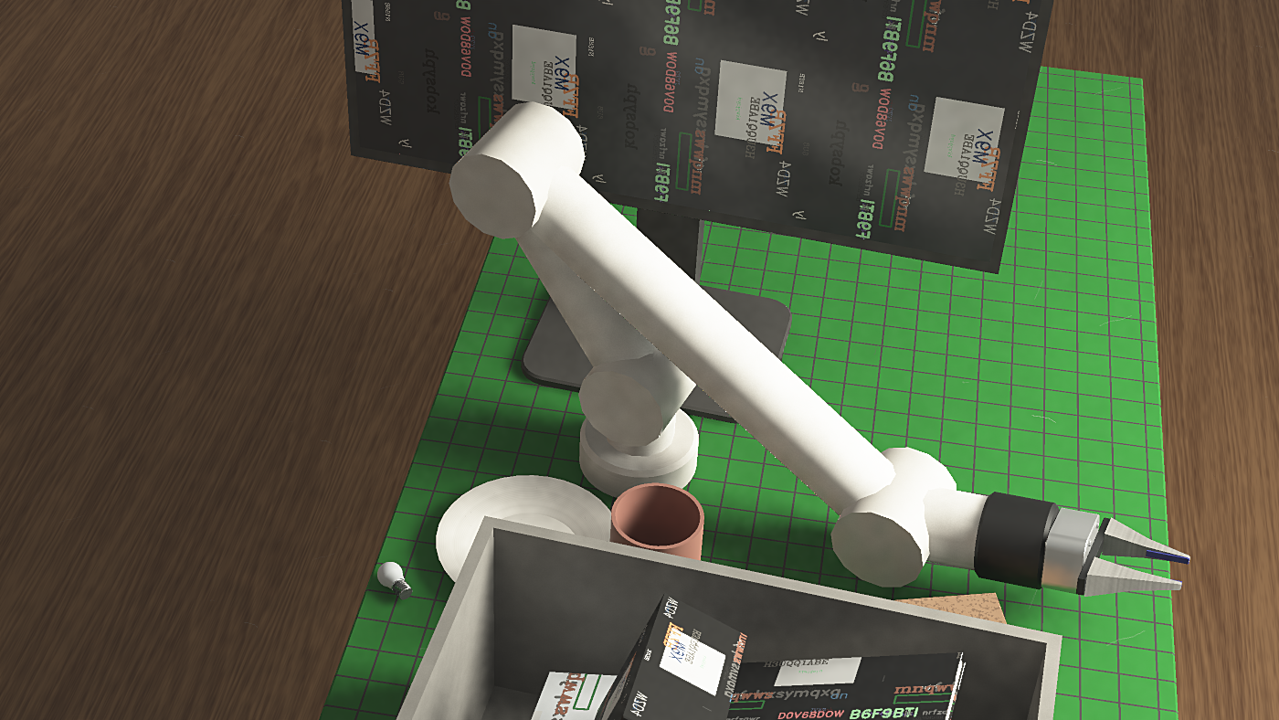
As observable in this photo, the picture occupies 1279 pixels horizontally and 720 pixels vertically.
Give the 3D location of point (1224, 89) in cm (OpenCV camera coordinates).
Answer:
(108.1, -50.0, 371.3)

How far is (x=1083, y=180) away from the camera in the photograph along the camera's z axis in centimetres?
203.0

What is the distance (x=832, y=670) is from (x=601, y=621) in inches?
6.85

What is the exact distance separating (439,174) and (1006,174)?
1.919m

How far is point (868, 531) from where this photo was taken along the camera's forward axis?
1531 millimetres

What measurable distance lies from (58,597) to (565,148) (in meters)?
1.392

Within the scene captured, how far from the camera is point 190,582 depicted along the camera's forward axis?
8.776ft

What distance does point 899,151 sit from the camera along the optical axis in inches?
63.35

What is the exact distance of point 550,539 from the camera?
1.381 metres

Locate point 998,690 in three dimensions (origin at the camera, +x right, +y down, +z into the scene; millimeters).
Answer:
(245, 225, 1368)

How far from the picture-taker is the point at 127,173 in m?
3.367

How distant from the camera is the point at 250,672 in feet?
8.410

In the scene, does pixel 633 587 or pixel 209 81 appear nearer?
pixel 633 587

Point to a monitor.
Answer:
(724, 121)

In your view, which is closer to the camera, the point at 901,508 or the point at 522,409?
the point at 901,508

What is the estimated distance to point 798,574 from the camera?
1.600 metres

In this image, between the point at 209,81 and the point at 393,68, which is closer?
the point at 393,68

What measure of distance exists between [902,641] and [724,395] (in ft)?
0.881
